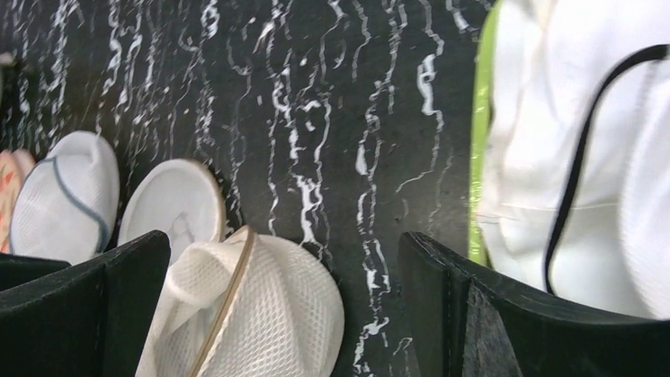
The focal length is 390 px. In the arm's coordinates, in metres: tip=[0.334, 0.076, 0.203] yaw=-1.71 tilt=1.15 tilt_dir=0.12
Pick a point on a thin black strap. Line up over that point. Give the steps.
Thin black strap: pixel (654, 53)
Where the gripper would land: (404, 255)
Error right in the picture ≈ 0.125 m
Error up in the picture ≈ 0.056 m
Picture right, in the arm's axes = (cos(yaw), sin(yaw)) = (cos(-1.71), sin(-1.71)) = (-0.139, -0.990)
Picture up, in the arm's axes = (-sin(yaw), cos(yaw)) = (0.990, -0.139)
Move = error right · picture right + error up · picture up = 0.125 · (-0.139, -0.990) + 0.056 · (0.990, -0.139) = (0.038, -0.132) m
Goal = tip + move = (0.334, 0.076) + (0.038, -0.132) = (0.372, -0.056) m
Length of the move = √(0.038² + (-0.132)²) = 0.137 m
Lined up already (within 0.02 m)? 0.137 ≥ 0.02, so no
